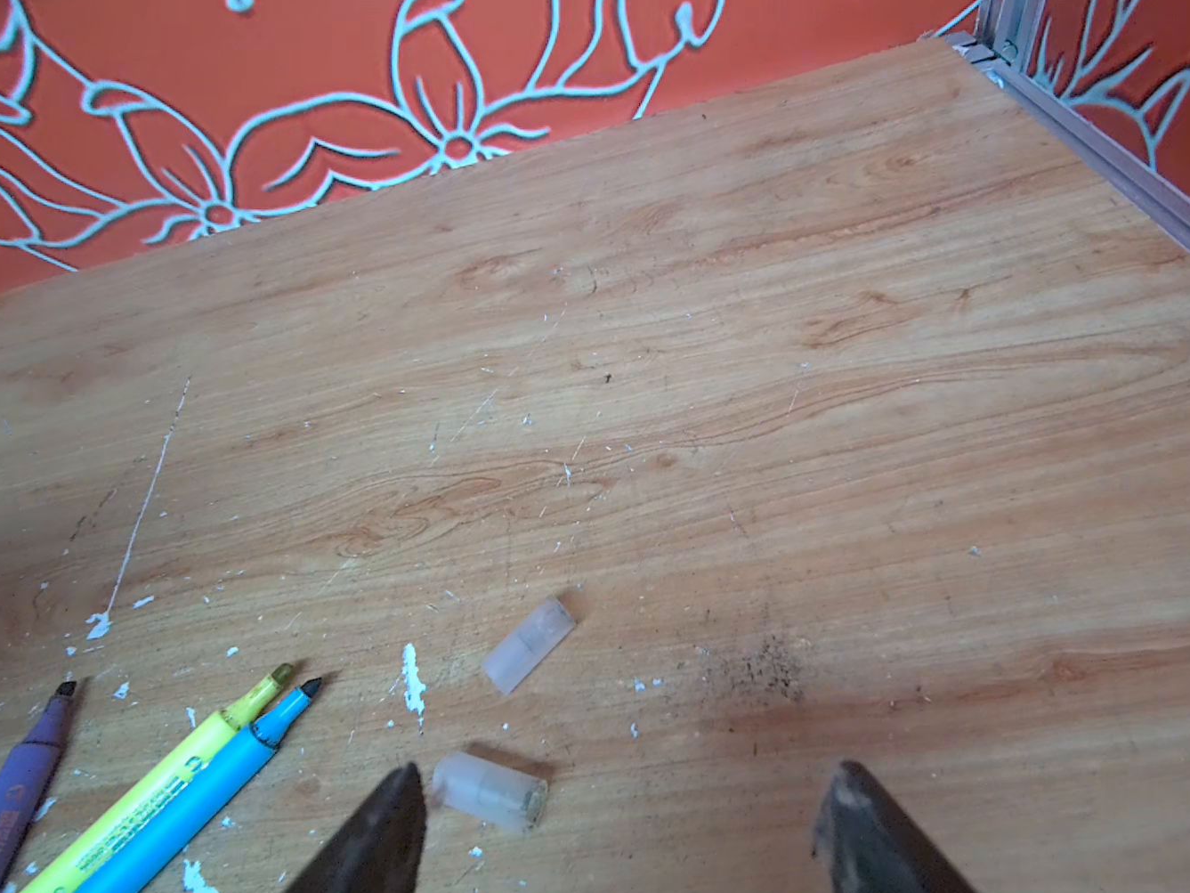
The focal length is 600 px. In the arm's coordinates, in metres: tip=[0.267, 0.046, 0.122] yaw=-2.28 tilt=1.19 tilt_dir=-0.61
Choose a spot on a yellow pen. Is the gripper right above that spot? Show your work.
Yellow pen: at (149, 794)
Going straight down, the gripper lands at: (707, 892)
Offset right in the image ~ -0.196 m
Offset up in the image ~ 0.032 m
Image right, in the arm's axes = (cos(yaw), sin(yaw)) = (cos(-2.28), sin(-2.28)) = (-0.651, -0.759)
Image up, in the arm's axes = (-sin(yaw), cos(yaw)) = (0.759, -0.651)
Move = offset right * image right + offset up * image up = -0.196 * (-0.651, -0.759) + 0.032 * (0.759, -0.651) = (0.152, 0.128) m
Target = tip + move = (0.267, 0.046) + (0.152, 0.128) = (0.419, 0.174) m
Distance to move = sqrt(0.152**2 + 0.128**2) = 0.199 m
Lined up (within 0.02 m)? 0.199 >= 0.02, so no
